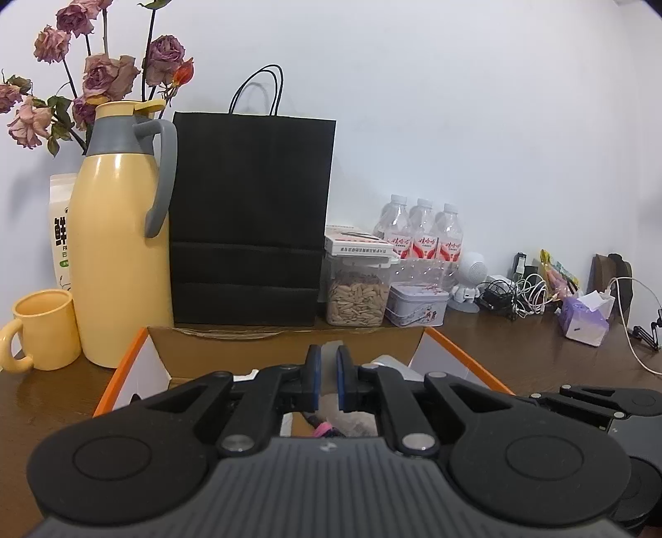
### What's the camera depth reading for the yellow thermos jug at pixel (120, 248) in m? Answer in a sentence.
Relative to the camera, the yellow thermos jug at pixel (120, 248) sits at a depth of 0.274 m.

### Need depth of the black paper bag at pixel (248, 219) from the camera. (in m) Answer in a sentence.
The picture puts the black paper bag at pixel (248, 219) at a depth of 0.442 m.

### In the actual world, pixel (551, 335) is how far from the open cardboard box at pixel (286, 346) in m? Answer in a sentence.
Pixel (551, 335) and the open cardboard box at pixel (286, 346) are 0.570 m apart.

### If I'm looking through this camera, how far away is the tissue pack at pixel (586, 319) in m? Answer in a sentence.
The z-distance from the camera to the tissue pack at pixel (586, 319) is 0.489 m.

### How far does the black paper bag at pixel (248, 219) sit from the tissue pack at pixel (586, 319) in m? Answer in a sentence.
The Euclidean distance from the tissue pack at pixel (586, 319) to the black paper bag at pixel (248, 219) measures 0.693 m.

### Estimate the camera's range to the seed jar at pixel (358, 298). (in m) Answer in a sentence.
Looking through the camera, the seed jar at pixel (358, 298) is about 0.496 m away.

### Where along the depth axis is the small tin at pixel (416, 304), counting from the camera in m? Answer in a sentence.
The small tin at pixel (416, 304) sits 0.522 m from the camera.

